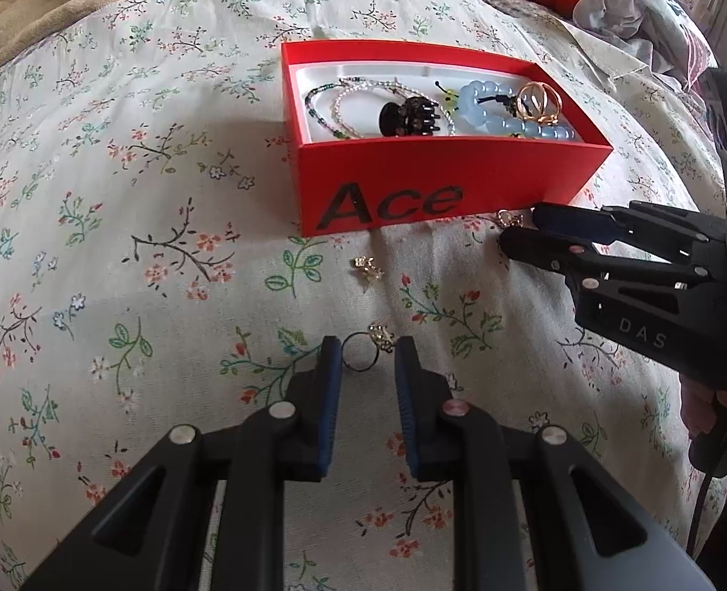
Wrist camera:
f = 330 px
viewer distance to the spot at pixel [138, 197]: 5.5 in
the spot at pixel [252, 461]-the spot at pixel [456, 252] closer to camera: The spot at pixel [252, 461]
the spot at pixel [210, 127] z-depth: 6.5 in
the spot at pixel [621, 275] range from camera: 4.0 in
